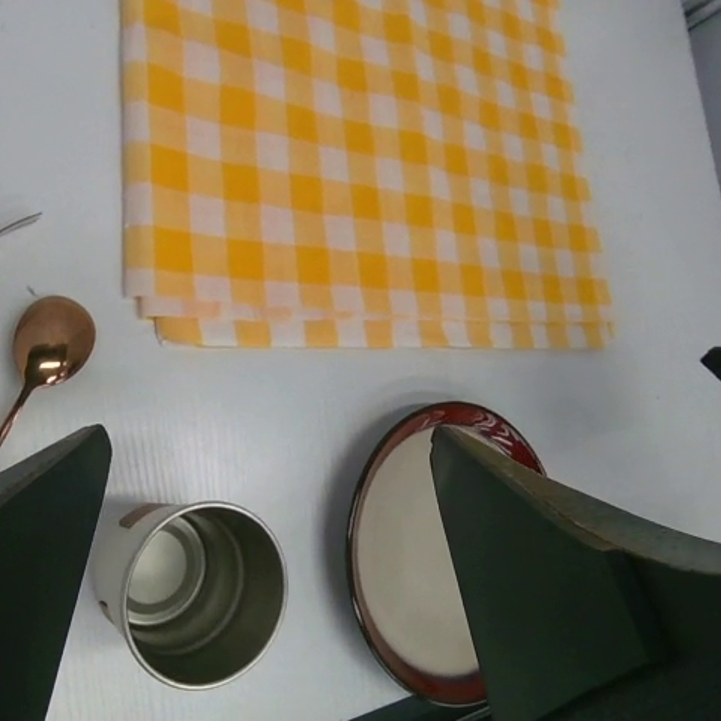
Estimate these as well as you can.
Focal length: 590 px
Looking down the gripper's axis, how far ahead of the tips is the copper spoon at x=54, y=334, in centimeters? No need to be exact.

13 cm

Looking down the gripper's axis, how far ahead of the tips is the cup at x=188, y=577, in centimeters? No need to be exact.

4 cm

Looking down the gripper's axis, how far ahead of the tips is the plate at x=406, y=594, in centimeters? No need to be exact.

5 cm

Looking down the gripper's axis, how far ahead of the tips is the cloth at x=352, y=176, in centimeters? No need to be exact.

30 cm

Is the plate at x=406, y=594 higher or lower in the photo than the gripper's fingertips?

lower

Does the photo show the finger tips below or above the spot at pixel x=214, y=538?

above

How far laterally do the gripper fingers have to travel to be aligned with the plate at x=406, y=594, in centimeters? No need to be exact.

9 cm right

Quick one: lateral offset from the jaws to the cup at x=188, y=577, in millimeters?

46 mm left

